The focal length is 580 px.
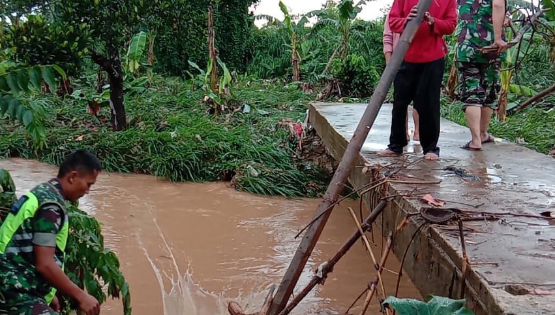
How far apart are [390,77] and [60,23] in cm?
748

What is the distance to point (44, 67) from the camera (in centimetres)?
283

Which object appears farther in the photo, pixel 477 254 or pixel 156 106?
pixel 156 106

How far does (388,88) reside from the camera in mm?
2648

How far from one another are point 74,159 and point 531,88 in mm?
10943

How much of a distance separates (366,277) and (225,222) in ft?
7.35

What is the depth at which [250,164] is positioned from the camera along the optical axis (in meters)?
8.77

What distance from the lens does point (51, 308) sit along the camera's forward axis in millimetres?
2636

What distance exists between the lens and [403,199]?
353 cm

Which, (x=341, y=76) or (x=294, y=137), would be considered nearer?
(x=294, y=137)

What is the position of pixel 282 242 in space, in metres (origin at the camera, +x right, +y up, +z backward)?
(0.05, -0.91, -6.34)

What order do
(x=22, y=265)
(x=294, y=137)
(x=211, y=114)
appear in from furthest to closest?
(x=211, y=114) > (x=294, y=137) > (x=22, y=265)

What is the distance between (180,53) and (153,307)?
14.0 metres

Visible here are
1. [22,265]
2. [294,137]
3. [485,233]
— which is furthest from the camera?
[294,137]

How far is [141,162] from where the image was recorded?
9.21 m

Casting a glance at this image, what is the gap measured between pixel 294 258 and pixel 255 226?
4.47 m

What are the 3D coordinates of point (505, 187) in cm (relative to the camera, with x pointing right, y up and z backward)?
(157, -21, -406)

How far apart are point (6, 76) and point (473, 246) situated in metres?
2.36

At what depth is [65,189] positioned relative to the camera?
102 inches

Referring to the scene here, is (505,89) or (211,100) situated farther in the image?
(211,100)

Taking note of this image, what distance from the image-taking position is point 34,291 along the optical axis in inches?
97.6

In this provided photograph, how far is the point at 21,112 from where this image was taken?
9.25 feet

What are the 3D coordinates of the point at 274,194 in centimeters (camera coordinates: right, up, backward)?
(-5, -52, -826)
